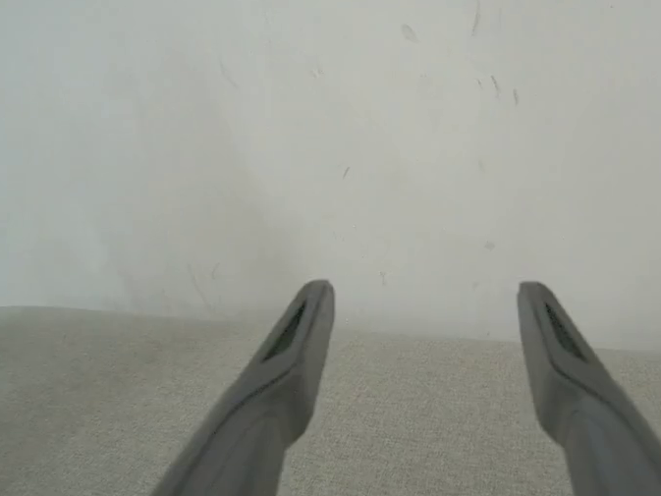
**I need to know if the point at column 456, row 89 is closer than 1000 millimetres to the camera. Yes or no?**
Yes.

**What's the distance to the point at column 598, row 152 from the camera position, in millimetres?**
403 millimetres.

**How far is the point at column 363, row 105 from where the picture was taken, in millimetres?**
483 millimetres.

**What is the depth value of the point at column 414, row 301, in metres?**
0.557 metres.

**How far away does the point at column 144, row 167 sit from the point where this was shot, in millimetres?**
638 millimetres.

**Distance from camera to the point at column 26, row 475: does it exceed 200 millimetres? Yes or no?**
Yes.

